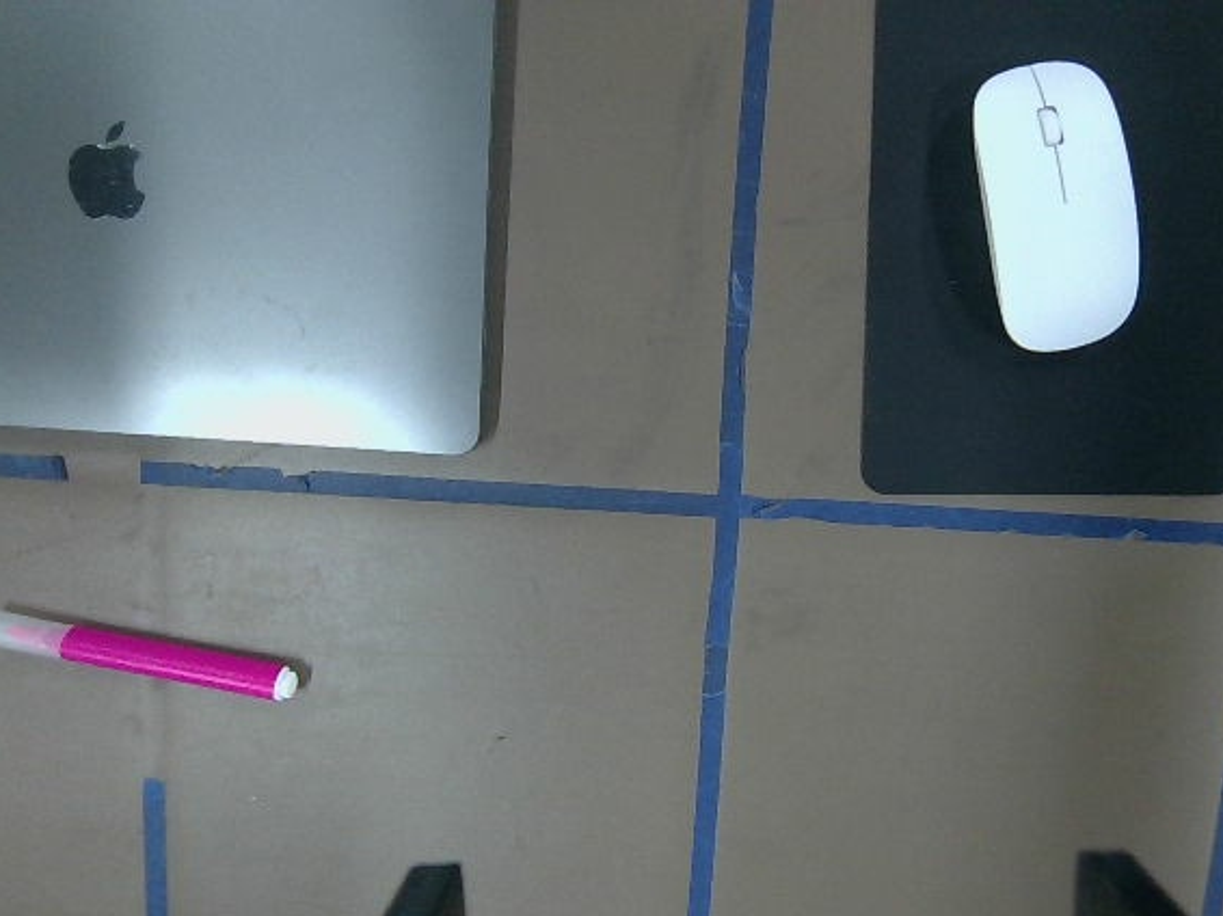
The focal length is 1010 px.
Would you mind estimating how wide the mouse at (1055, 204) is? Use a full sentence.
Edge to edge, the mouse at (1055, 204) spans 0.059m.
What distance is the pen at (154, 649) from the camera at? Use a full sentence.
From the lens, the pen at (154, 649) is about 0.429m away.
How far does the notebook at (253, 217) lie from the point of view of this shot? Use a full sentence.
Relative to the camera, the notebook at (253, 217) sits at a depth of 0.405m.
